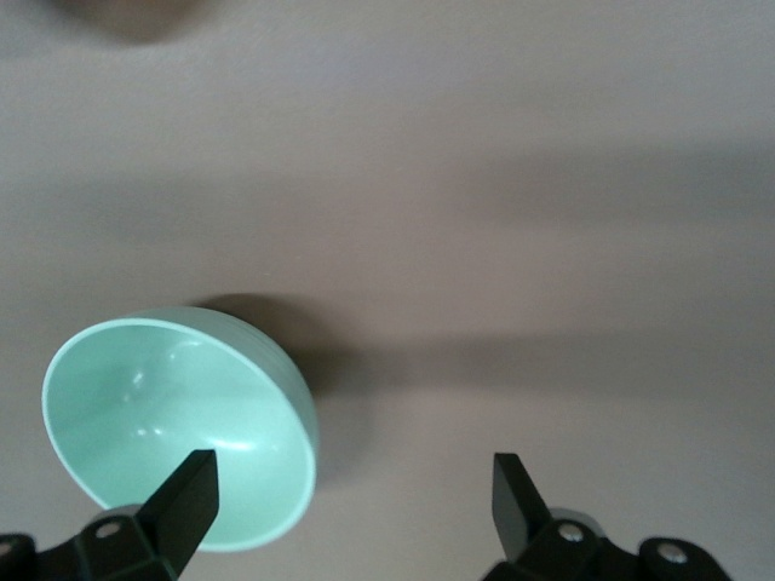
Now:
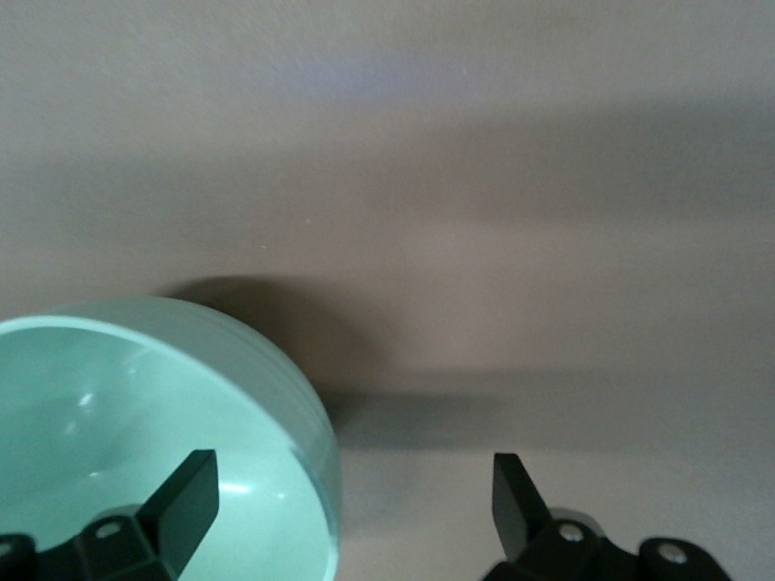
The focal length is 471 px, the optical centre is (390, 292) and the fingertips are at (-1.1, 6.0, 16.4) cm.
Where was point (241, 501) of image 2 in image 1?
[246, 456]
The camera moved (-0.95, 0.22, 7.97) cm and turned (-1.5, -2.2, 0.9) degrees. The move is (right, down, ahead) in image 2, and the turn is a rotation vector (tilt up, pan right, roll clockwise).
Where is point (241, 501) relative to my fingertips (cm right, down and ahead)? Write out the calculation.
Match in image 1: (246, 456)
Lens distortion: small
Corrected for the turn = (246, 456) rotated by (1.5, 2.2, -0.9) degrees = (269, 443)
Disparity in y = 443 - 501 = -58 px
Pixels from centre = 443 - 292 = 151 px
Depth = (focal length · move down - pixels from centre · move ahead) / disparity = (471 · 0.22 - 151 · 7.97) / (-58) = (103.62 - 1203.47) / (-58) = -1099.85 / (-58) = 19.0 cm
Right of the camera = (x - centre x) · depth / focal length = (241 - 390) · 19.0 / 471 = -6.0 cm
Down from the camera = (y - centre y) · depth / focal length = (501 - 292) · 19.0 / 471 = 8.4 cm
From the fingertips = (right, down, depth) - fingertips = (-6.0, 8.4, 19.0) - (-1.1, 6.0, 16.4) = (-4.9, 2.4, 2.6) cm
Between the fingers? no
